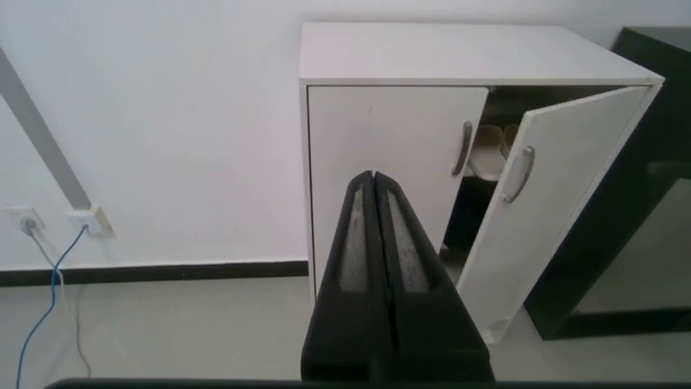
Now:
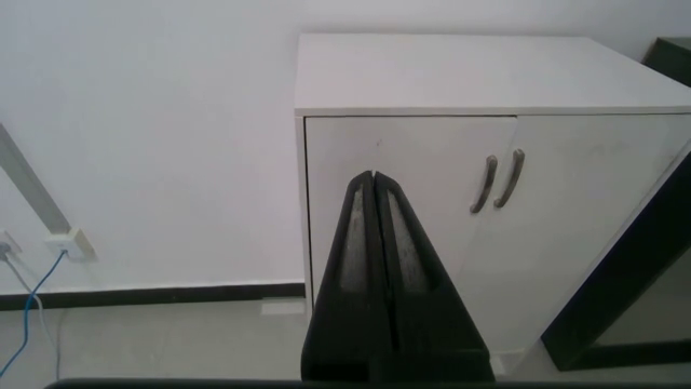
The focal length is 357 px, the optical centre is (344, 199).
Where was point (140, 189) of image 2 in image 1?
[156, 168]
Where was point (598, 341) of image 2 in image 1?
[577, 309]
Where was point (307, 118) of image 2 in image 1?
[309, 87]
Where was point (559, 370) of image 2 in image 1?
[543, 339]
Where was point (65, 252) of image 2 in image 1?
[86, 227]
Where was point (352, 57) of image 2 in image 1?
[349, 41]
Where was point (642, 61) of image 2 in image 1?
[610, 48]
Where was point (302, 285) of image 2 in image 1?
[306, 263]
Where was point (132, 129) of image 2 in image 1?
[151, 110]
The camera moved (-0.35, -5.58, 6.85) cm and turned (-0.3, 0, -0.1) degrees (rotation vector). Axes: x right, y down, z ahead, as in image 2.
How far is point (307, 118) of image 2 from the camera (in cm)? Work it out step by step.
Same point in image 1: (309, 87)
Lens distortion: small
Corrected for the turn = (309, 87) rotated by (0.3, 0, 0.1) degrees = (309, 85)
Parallax in y = 85 - 118 = -33 px
Pixels from centre = 85 - 199 = -114 px
Depth = (focal length · move down - pixels from centre · move ahead) / parallax = (357 · (-5.58) - (-114) · 6.85) / (-33) = (-1992.06 - (-780.9)) / (-33) = -1211.16 / (-33) = 36.7 cm
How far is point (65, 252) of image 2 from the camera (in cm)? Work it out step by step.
Same point in image 1: (86, 227)
Lens distortion: small
Corrected for the turn = (86, 227) rotated by (0.3, 0, 0.1) degrees = (86, 225)
Parallax in y = 225 - 252 = -27 px
Pixels from centre = 225 - 199 = 26 px
Depth = (focal length · move down - pixels from centre · move ahead) / parallax = (357 · (-5.58) - 26 · 6.85) / (-27) = (-1992.06 - 178.1) / (-27) = -2170.16 / (-27) = 80.4 cm
